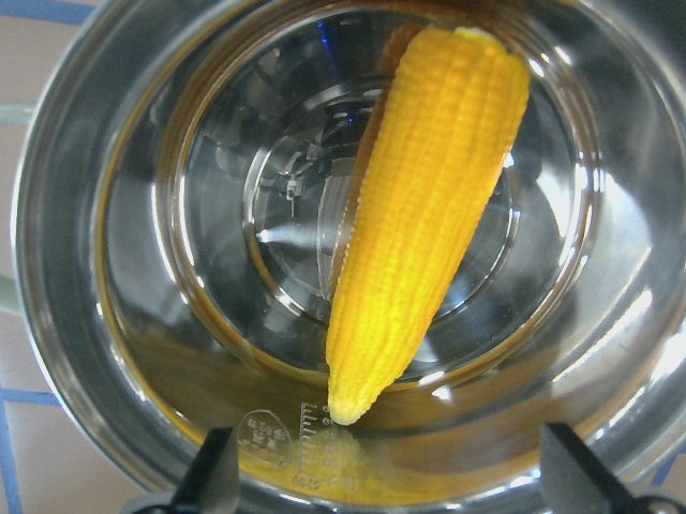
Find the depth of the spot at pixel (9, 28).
roughly 24.0 cm

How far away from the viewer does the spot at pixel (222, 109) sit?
roughly 21.5 cm

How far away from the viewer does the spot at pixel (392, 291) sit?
roughly 20.5 cm

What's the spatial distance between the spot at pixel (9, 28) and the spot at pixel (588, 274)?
roughly 30.3 cm

